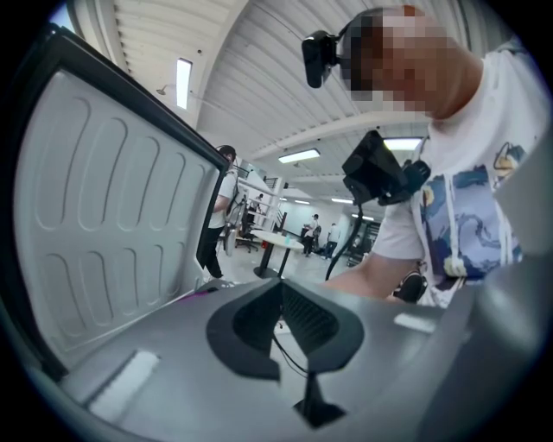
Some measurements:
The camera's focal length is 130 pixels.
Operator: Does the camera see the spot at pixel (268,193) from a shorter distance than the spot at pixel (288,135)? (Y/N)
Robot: N
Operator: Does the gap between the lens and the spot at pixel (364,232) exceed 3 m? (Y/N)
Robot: Y
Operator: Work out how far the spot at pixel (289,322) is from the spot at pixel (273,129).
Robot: ~3.0 m
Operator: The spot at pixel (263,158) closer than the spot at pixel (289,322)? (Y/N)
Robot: N
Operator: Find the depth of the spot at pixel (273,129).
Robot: ~2.4 m
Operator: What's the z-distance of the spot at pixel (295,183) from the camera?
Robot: ~4.4 m
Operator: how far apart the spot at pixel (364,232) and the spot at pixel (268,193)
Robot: ~3.8 m
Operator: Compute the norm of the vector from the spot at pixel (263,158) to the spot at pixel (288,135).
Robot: ~1.4 m
